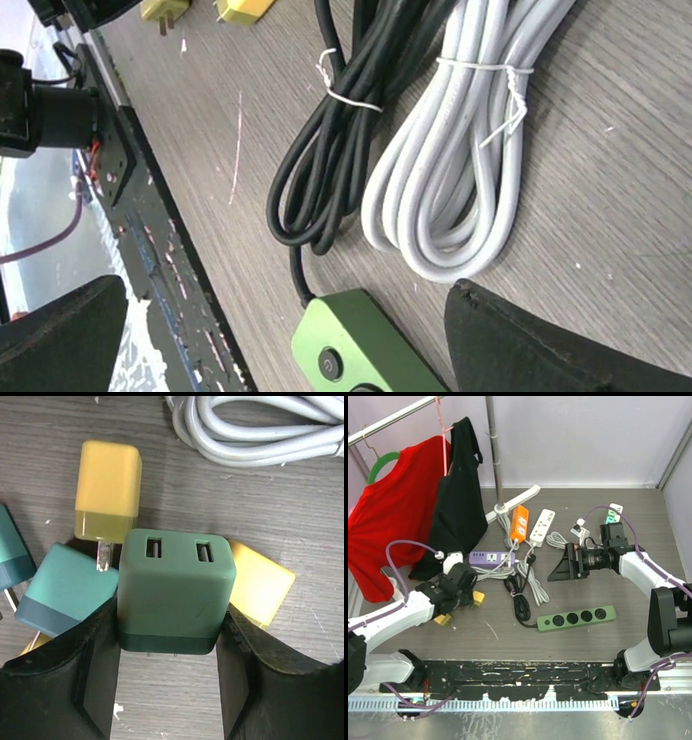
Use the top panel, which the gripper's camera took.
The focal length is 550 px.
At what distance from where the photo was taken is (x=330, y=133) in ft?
0.89

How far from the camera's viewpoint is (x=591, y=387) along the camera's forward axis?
79mm

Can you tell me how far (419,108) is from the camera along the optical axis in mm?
226

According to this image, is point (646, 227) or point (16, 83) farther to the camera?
point (16, 83)

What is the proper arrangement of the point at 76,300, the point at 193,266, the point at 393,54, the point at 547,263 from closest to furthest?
the point at 76,300, the point at 547,263, the point at 393,54, the point at 193,266

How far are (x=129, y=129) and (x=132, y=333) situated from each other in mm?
199

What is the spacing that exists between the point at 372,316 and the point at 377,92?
4.29 inches

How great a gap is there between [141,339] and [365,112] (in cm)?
35.6

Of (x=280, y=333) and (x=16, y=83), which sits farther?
(x=16, y=83)

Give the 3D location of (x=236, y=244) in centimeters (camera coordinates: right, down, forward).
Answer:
(-7.8, 3.4, 38.5)

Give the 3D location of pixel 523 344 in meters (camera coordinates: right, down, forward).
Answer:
(0.031, 0.026, 0.100)

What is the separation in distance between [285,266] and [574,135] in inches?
7.49

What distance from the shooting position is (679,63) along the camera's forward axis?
0.19m

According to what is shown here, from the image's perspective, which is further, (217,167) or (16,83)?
(16,83)

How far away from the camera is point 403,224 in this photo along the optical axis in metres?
0.23

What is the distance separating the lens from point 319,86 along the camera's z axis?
0.32 meters

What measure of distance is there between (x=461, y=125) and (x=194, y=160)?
10.56 inches

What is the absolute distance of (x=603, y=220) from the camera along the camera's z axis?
209mm

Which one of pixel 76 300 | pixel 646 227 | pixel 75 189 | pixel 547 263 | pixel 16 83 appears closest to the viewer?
pixel 76 300

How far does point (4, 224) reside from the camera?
94.7 cm

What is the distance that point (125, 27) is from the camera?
0.53m

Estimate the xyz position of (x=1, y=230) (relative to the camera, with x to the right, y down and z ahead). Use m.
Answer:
(-0.638, 0.063, 0.960)

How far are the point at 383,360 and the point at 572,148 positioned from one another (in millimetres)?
122
